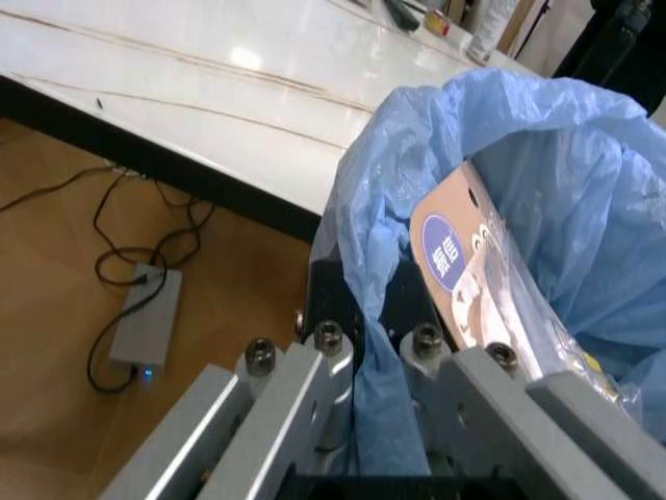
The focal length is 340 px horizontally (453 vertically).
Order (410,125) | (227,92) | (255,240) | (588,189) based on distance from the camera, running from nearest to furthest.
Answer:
(410,125) < (588,189) < (227,92) < (255,240)

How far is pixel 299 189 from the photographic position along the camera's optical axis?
1.075 ft

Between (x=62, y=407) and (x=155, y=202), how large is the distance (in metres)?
0.586

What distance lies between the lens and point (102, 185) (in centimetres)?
117.0

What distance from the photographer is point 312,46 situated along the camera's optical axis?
0.479 m

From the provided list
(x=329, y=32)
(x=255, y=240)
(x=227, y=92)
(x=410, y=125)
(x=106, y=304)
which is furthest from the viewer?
(x=255, y=240)

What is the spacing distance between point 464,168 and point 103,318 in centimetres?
106.4

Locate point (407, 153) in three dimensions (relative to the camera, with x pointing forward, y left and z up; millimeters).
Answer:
(141, -32, 31)

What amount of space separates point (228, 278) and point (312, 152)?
0.887 metres

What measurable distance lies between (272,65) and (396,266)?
1.171ft

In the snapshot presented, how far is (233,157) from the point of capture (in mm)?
315

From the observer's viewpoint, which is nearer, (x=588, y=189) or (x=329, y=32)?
(x=588, y=189)

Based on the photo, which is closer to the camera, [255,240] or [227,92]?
[227,92]

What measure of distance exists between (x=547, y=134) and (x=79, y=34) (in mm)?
402

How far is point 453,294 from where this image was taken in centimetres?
14.4

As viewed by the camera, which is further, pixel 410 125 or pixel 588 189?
pixel 588 189

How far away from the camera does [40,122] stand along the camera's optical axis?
299 mm

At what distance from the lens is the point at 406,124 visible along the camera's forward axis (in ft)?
0.469

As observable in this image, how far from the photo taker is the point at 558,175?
181 millimetres

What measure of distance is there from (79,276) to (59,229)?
15.6 cm

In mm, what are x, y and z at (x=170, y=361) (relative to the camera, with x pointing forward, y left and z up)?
(950, 455, -229)

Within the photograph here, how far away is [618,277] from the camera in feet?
0.627

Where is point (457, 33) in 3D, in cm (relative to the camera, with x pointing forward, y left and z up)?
(80.4, -30.3, 39.5)
